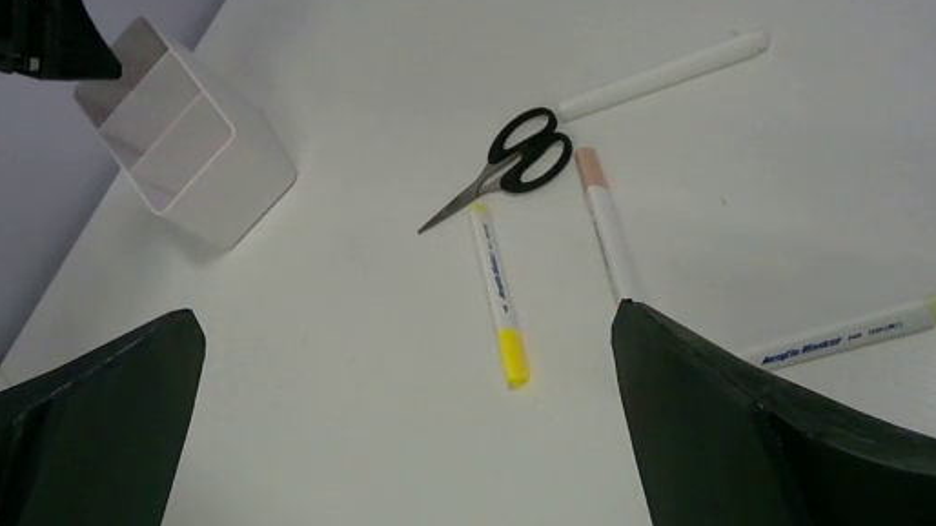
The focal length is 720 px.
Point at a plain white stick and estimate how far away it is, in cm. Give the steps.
Pixel: (745, 48)
Endpoints: (559, 115), (770, 38)
Apparent span = √((770 − 559)² + (115 − 38)²) = 225 px
Actual span ≈ 12.2 cm
Depth = focal length × actual span / apparent span = 720 × 12.2 / 225 = 39.0 cm
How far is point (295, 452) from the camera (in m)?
0.451
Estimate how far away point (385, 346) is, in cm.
44.7
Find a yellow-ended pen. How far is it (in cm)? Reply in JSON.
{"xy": [510, 341], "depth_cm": 38.9}
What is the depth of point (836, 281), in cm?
30.9
